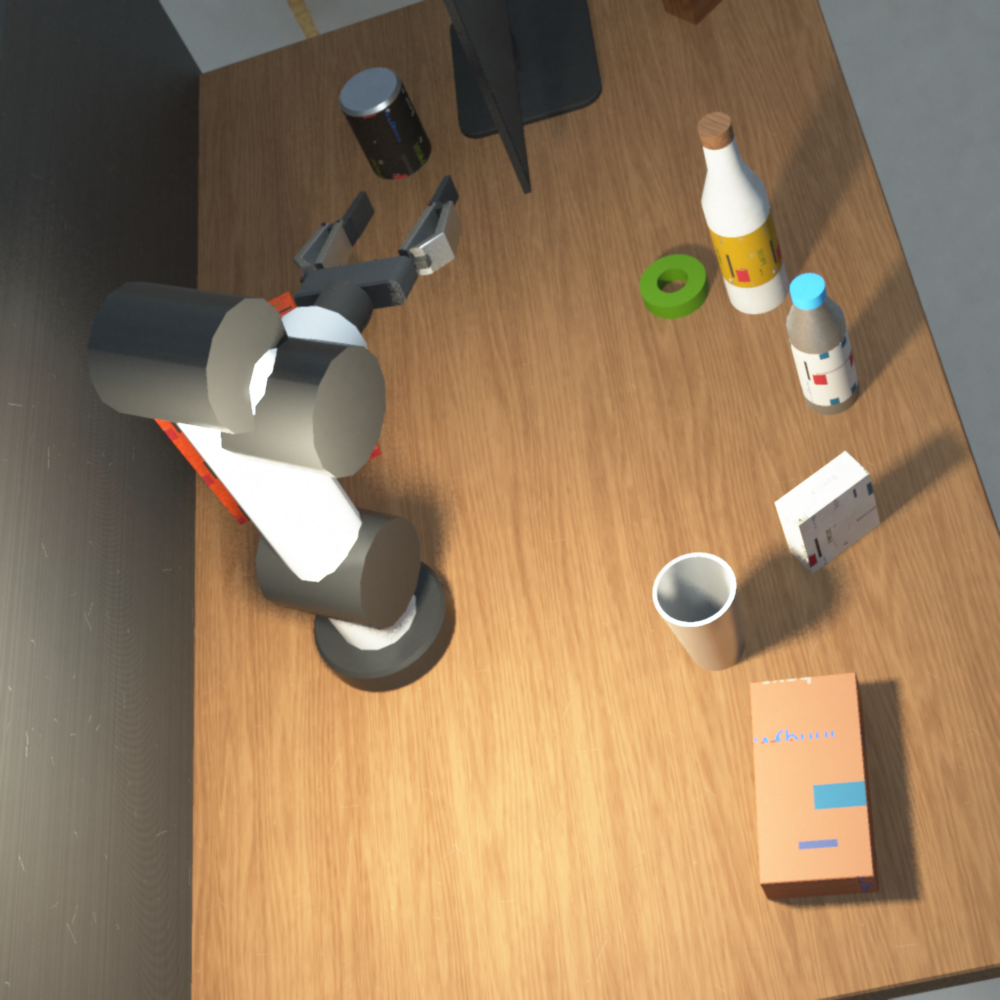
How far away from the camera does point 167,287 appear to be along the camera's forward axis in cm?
119.8

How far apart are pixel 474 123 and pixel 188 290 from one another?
30.24 inches

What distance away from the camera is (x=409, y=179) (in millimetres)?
1873

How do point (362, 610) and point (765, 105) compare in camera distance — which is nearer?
point (362, 610)

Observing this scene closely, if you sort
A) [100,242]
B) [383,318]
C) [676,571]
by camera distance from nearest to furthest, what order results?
[676,571] → [100,242] → [383,318]

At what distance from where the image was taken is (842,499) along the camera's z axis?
4.545 ft

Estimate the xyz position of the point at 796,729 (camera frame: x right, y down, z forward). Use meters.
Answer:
(0.240, 0.186, 1.325)

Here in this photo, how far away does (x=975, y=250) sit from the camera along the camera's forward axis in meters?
2.649

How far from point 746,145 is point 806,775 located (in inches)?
29.23

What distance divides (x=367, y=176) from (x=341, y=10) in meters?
1.747

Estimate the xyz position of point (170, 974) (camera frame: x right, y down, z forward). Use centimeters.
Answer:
(-27.6, 39.8, 137.2)

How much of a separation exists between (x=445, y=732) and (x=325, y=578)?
189 millimetres

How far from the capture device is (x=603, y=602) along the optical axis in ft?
4.884

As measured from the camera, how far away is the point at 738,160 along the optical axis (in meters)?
1.474

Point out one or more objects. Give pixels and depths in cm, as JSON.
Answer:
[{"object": "cup", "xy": [699, 600], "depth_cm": 141.2}, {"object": "bottle", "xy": [740, 222], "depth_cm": 150.8}]

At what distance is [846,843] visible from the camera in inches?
49.67

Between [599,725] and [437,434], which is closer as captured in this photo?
[599,725]

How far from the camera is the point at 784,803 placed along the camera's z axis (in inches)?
50.95
